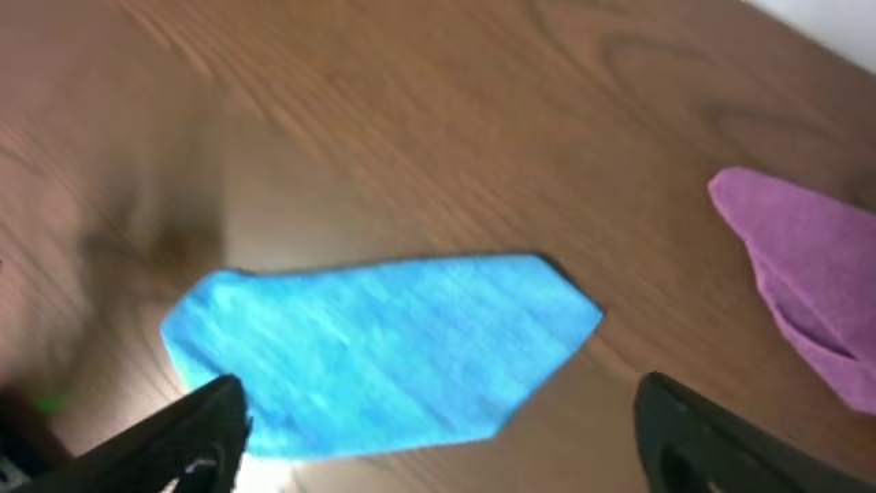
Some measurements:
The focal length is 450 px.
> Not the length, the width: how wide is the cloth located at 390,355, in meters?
0.166
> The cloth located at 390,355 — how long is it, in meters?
0.374
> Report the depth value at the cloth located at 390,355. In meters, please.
0.400
